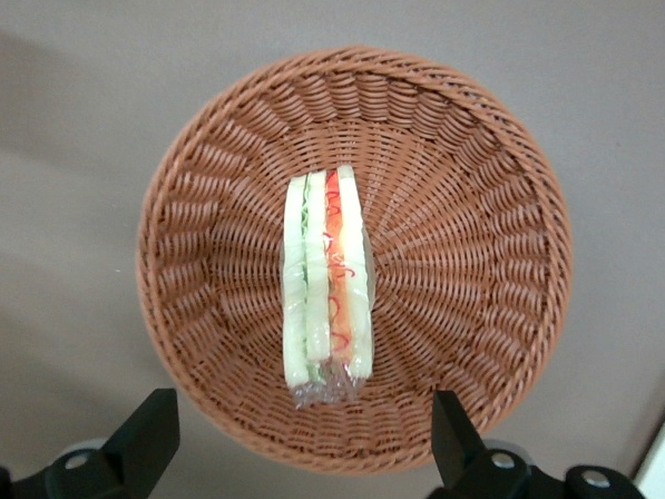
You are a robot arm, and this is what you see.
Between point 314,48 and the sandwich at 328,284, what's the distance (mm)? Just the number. 188
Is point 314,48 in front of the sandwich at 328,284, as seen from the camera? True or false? false
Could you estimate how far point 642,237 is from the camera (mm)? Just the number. 328
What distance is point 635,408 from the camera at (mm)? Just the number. 348
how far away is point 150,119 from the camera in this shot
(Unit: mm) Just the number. 335
